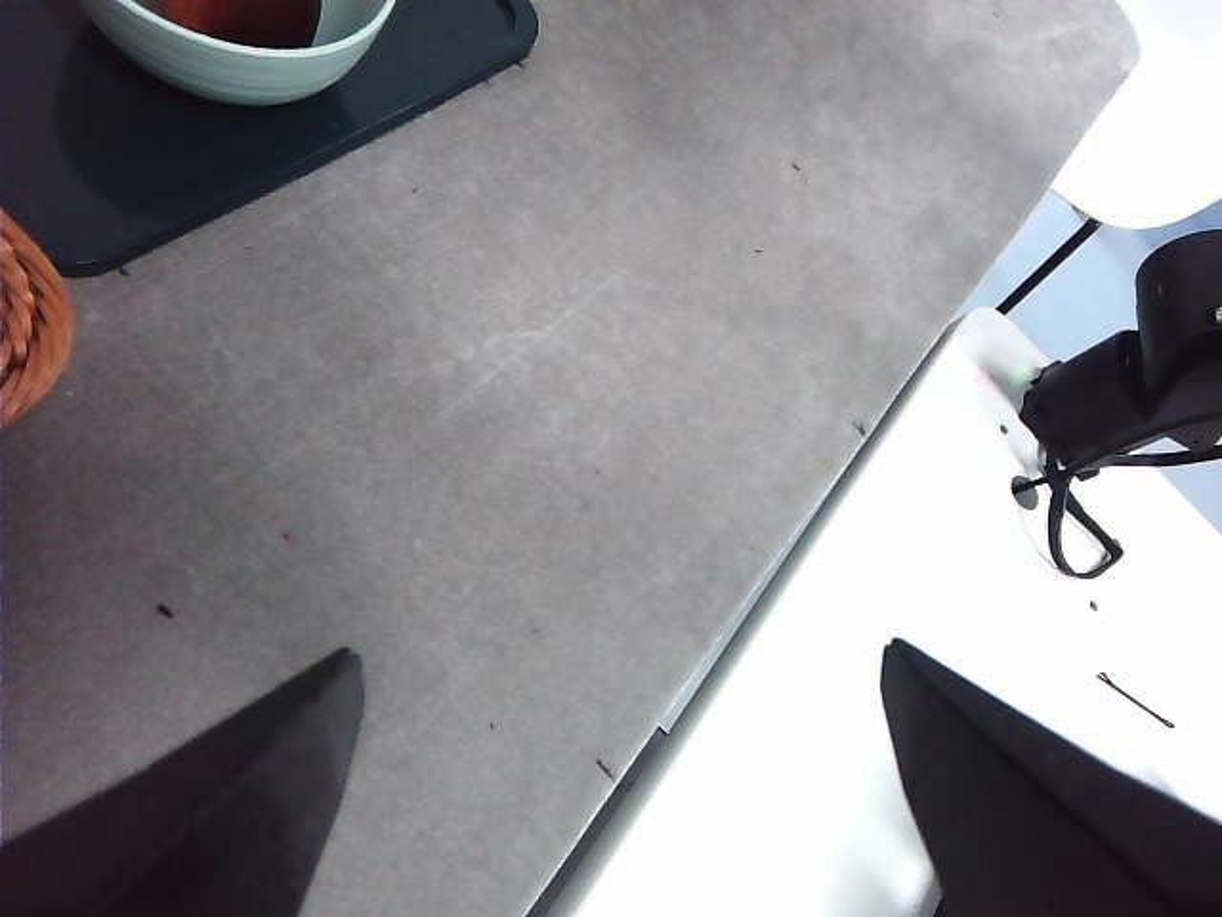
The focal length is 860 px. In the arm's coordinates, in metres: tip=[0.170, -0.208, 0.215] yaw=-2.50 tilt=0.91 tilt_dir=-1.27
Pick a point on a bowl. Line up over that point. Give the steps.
Bowl: at (247, 58)
Going straight down, the gripper lands at: (393, 807)
Error right in the picture: about -0.087 m
Error up in the picture: about 0.227 m
Picture right, in the arm's axes = (cos(yaw), sin(yaw)) = (cos(-2.50), sin(-2.50)) = (-0.801, -0.598)
Picture up, in the arm's axes = (-sin(yaw), cos(yaw)) = (0.598, -0.801)
Move = error right * picture right + error up * picture up = -0.087 * (-0.801, -0.598) + 0.227 * (0.598, -0.801) = (0.205, -0.130) m
Target = tip + move = (0.170, -0.208) + (0.205, -0.130) = (0.375, -0.338) m
Length of the move = sqrt(0.205^2 + (-0.130)^2) = 0.243 m
Lined up before moving (within 0.02 m)? 0.243 >= 0.02, so no
